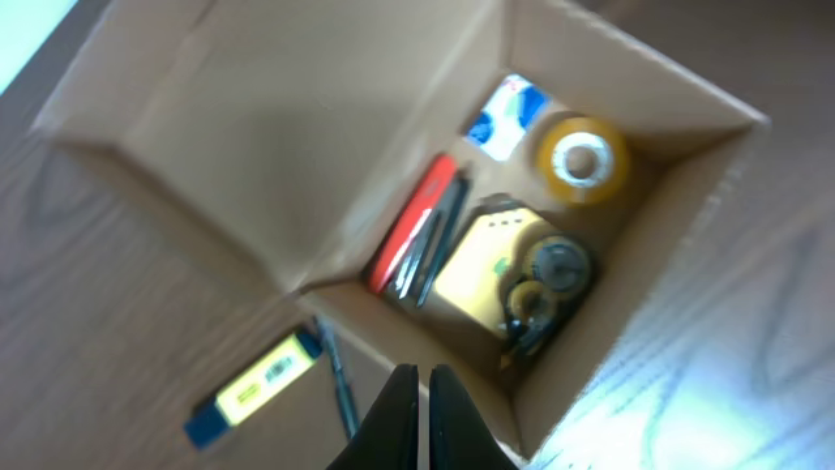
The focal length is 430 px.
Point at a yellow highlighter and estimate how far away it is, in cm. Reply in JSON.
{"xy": [270, 374], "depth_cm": 29.7}
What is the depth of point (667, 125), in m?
0.231
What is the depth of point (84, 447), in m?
0.331
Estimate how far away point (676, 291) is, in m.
0.275
